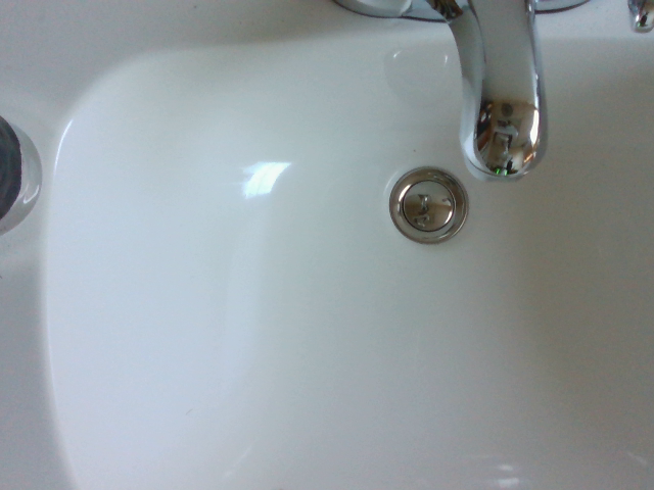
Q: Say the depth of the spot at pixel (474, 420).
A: Somewhere near 342 mm.
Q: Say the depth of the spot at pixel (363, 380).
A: Somewhere near 344 mm.
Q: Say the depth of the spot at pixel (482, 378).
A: Somewhere near 343 mm.
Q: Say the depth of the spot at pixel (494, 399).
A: Somewhere near 343 mm.
